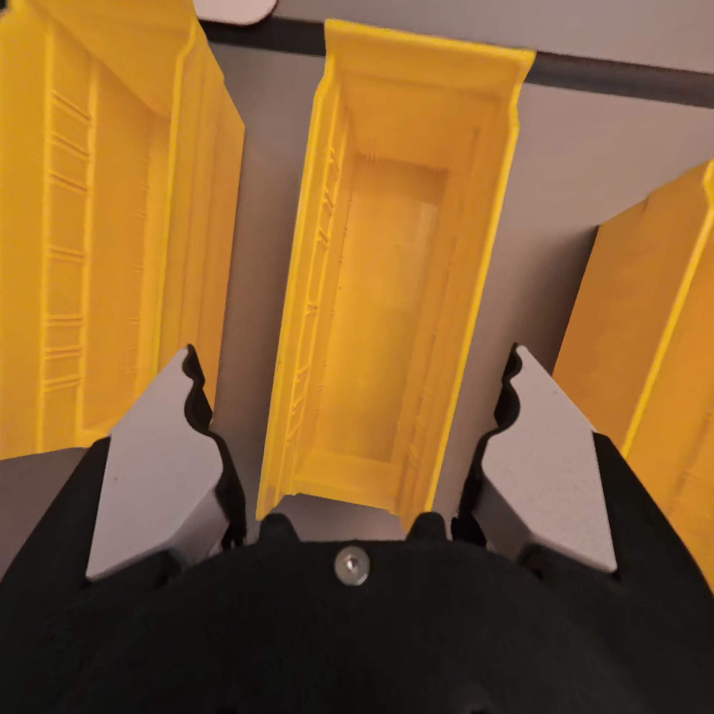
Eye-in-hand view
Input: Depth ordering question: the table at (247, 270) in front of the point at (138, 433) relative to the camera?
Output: nope
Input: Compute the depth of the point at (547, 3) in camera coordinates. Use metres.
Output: 0.231 m
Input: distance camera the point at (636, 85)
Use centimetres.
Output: 23.6 cm
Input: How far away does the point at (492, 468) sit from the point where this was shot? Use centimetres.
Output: 7.1 cm
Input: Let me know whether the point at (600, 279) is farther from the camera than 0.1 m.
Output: yep
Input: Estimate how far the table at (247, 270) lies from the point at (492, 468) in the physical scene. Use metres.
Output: 0.259 m
